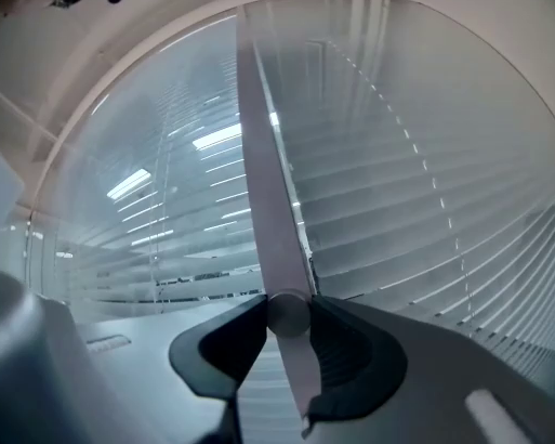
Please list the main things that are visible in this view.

The view shows window blinds with horizontal slats, a vertical bar, bright reflected lights, and a gripper with black fingertips holding a round grey object.

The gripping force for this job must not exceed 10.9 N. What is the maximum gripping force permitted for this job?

The maximum permitted gripping force is 10.9 N.

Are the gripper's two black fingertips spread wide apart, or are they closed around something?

Closed around a round grey object

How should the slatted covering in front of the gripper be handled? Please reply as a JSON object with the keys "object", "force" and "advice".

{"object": "window blinds", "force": "light", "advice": "Avoid pressing on or pulling the thin slats, as they may bend."}

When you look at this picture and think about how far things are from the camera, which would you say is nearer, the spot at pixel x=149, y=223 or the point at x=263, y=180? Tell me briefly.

The point at x=263, y=180, I think.

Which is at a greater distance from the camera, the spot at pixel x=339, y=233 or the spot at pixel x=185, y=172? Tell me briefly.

The spot at pixel x=185, y=172, by depth.

